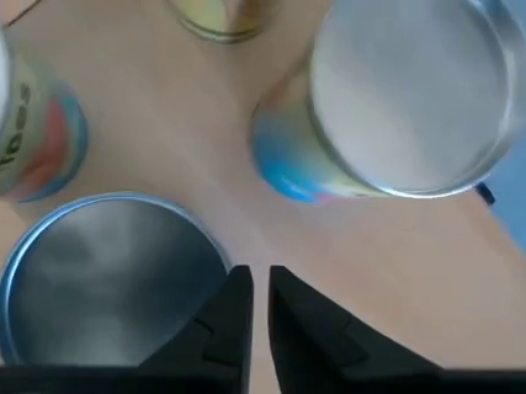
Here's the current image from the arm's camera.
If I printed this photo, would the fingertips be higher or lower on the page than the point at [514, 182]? Lower.
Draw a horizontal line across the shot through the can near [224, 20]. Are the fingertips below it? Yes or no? Yes.
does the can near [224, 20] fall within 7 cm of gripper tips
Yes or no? No.
